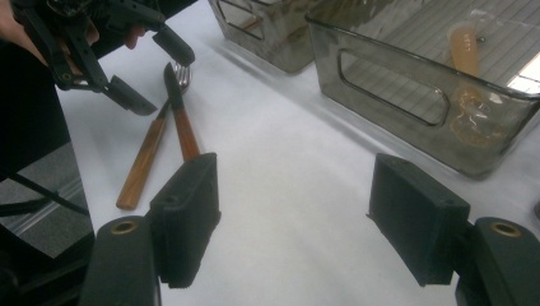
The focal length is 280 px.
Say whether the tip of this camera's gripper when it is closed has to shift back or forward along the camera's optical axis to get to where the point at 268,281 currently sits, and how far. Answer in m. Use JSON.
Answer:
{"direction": "forward", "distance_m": 0.066}

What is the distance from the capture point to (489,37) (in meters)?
0.246

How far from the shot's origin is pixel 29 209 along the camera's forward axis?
1.174 metres

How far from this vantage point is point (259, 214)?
0.682ft

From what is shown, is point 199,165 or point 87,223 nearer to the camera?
point 199,165

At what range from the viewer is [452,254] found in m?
0.071

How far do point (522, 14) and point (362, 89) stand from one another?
0.183 metres

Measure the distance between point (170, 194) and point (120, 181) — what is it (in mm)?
229

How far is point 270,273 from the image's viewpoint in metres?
0.181

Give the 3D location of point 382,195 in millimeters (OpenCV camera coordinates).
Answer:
(38, 14, 94)

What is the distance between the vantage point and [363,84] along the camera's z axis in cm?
24.9

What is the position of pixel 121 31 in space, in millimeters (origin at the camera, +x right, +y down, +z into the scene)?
(-136, -112, 252)

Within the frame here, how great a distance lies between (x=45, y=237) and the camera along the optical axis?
43.28 inches

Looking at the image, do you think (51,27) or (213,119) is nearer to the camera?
(51,27)

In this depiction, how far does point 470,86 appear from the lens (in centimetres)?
13.5

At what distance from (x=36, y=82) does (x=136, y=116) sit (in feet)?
3.626

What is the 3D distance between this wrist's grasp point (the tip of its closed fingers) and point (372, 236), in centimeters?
9.9

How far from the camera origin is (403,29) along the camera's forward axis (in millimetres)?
281

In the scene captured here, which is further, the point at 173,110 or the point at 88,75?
the point at 173,110

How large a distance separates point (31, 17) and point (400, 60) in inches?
9.93

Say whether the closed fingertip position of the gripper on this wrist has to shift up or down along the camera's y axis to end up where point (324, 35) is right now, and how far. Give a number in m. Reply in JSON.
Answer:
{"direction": "up", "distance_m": 0.092}

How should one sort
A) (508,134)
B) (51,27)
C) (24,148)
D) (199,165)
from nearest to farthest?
(199,165) < (508,134) < (51,27) < (24,148)

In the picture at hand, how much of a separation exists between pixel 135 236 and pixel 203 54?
0.342m

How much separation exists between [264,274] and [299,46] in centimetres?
20.6

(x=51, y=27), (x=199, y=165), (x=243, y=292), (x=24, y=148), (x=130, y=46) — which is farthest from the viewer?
(x=24, y=148)

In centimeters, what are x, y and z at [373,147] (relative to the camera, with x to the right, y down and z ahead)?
(8.1, -0.4, 21.5)

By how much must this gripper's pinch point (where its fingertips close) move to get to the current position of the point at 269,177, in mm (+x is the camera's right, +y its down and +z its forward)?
(-9, 14, 112)
